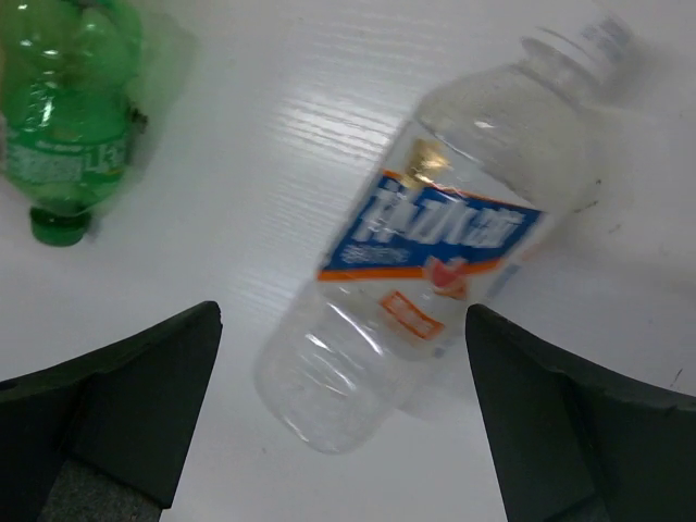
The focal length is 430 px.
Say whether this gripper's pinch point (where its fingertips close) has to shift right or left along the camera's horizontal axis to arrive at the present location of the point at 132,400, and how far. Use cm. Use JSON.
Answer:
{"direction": "left", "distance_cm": 4.3}

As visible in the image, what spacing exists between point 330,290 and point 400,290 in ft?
0.096

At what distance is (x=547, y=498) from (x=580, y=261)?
0.126m

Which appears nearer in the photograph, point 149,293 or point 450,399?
point 450,399

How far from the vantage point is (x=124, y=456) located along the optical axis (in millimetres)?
90

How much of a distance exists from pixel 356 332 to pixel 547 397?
0.089m

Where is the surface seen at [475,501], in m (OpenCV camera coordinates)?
(0.064, 0.133, 0.230)

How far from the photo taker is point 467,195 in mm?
134

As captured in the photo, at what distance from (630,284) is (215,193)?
8.56 inches

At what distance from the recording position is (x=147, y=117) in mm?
257

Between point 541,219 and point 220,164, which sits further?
point 220,164

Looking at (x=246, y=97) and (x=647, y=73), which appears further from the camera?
(x=246, y=97)

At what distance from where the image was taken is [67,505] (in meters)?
0.075

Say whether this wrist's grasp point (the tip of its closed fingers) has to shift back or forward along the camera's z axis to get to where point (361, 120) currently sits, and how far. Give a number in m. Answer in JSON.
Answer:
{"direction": "forward", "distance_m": 0.060}

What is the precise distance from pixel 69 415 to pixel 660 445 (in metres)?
0.090

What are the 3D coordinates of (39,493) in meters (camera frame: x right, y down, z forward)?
(-0.051, 0.038, 0.068)

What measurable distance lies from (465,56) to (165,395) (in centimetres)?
17.5

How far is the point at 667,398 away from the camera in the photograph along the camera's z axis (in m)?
0.069

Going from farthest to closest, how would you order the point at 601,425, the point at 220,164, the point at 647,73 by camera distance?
the point at 220,164 → the point at 647,73 → the point at 601,425

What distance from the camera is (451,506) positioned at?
23.6 centimetres

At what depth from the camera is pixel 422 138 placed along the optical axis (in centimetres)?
14.0

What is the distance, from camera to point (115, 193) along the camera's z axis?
27.8 centimetres

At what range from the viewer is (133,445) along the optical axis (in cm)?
9.3

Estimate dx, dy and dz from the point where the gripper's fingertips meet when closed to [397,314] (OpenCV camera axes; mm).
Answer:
(20, 1, 4)

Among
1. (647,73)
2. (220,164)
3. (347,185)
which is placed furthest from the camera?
(220,164)

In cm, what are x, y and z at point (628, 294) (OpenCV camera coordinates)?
(11.7, 1.6, 18.3)

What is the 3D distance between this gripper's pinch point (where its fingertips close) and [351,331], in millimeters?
20
